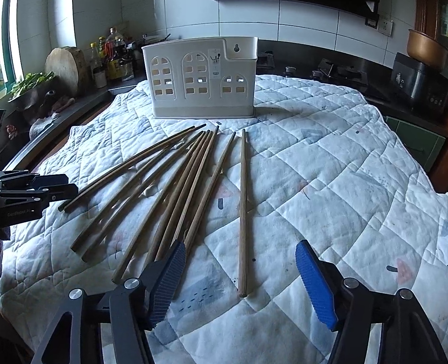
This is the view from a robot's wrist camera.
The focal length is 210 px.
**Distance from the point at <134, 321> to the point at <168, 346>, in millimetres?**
roughly 87mm

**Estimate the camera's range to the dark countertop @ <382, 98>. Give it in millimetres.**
roughly 589mm

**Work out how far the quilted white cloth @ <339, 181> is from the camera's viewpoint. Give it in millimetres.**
roughly 221mm

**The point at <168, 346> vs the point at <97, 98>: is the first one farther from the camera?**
no

